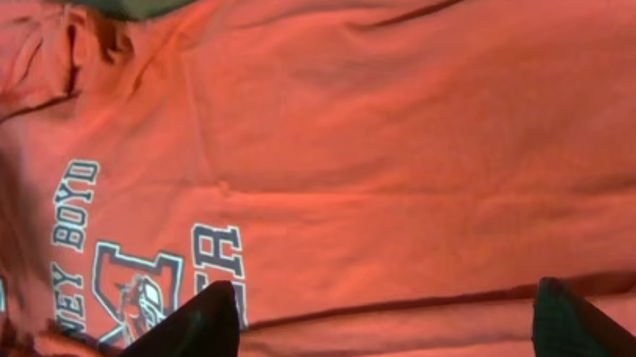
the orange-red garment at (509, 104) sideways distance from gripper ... Right 67mm
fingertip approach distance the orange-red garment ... 182mm
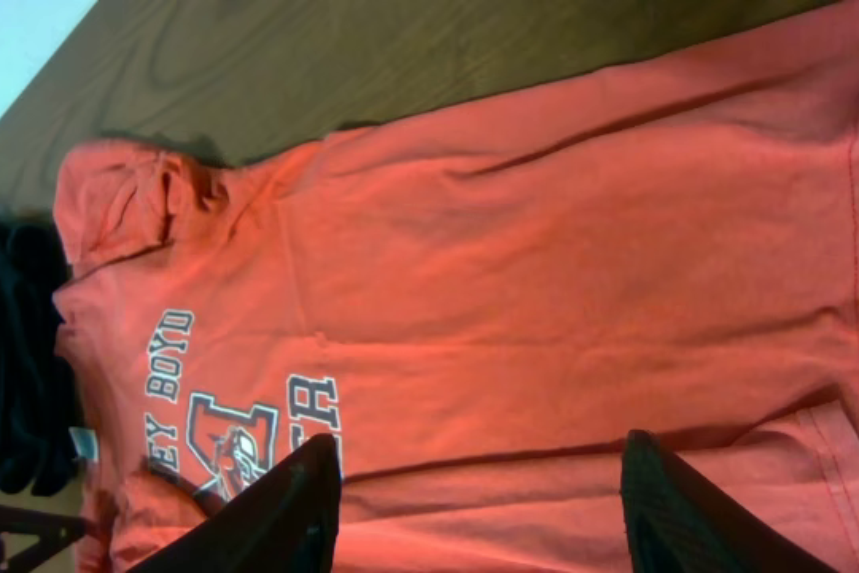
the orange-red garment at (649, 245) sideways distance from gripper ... Right 86mm
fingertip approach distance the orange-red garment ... 175mm
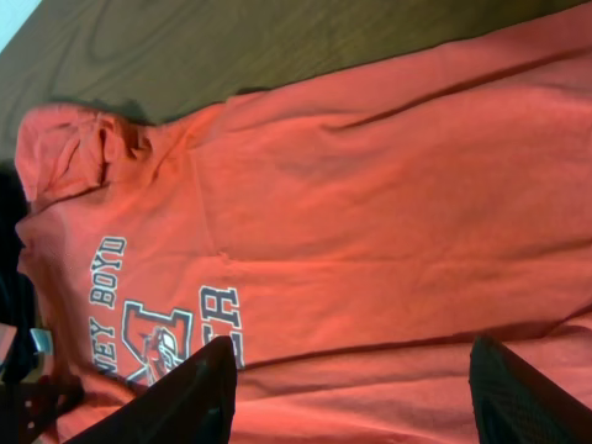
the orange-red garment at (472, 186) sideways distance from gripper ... Right 79mm
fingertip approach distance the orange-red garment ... 177mm
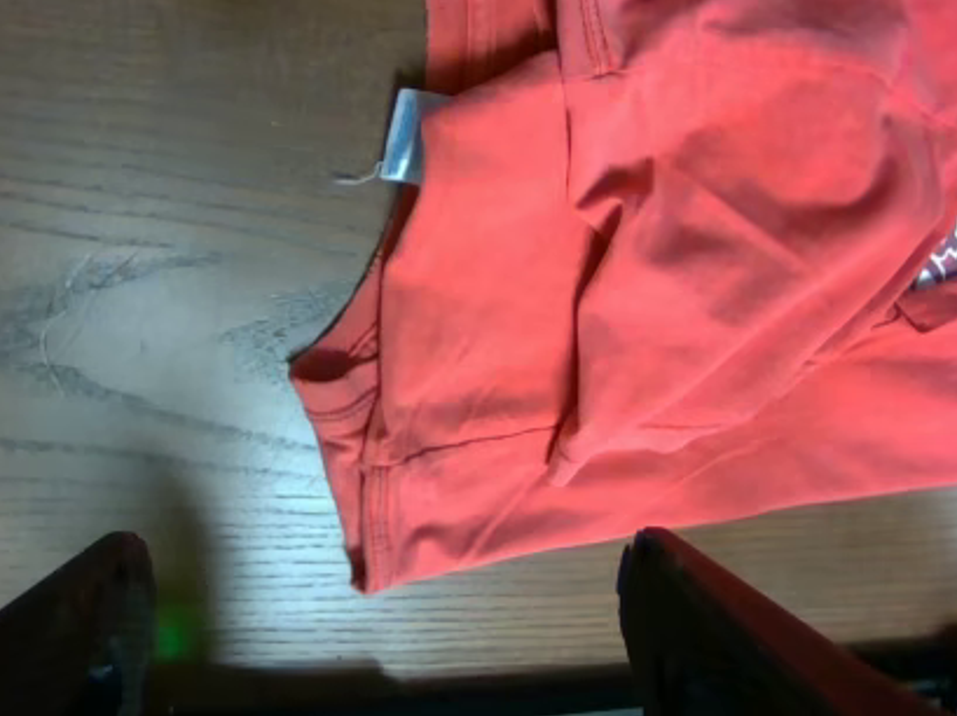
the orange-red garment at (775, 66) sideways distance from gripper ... Right 132mm
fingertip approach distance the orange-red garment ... 196mm
